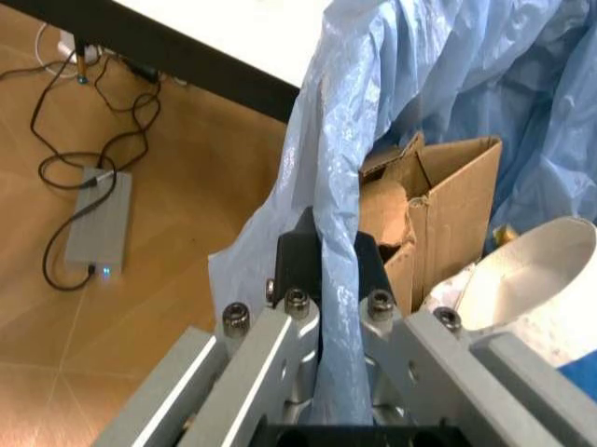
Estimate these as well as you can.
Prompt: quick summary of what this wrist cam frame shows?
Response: A metal gripper is holding the edge of a translucent blue plastic bag with a cardboard box and a white cup-like item by it, while a grey power adapter and black cables lie on the tan floor.

Prompt: How far apart are the spot at (138, 87) and the spot at (209, 25) in real space, point to point (inches)?
Response: Approx. 46.2 in.

Prompt: Does the spot at (82, 132) or the spot at (239, 54) sit farther from the camera?
Response: The spot at (82, 132).

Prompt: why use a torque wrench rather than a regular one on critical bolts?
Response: It lets you tighten to a set torque, so the bolts end up neither too loose nor overtightened.

Prompt: In three-dimensional space, how far apart are the point located at (98, 223) and the spot at (82, 132) (inches)?
Response: Approx. 12.6 in.

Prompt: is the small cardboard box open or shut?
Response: Open

Prompt: Find out if the point located at (98, 223) is farther than 67 in from the camera
Return a boolean.
Response: False

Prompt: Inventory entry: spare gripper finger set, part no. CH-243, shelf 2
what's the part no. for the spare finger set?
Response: The part number is CH-243.

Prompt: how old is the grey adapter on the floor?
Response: Can't tell its age from the photo.

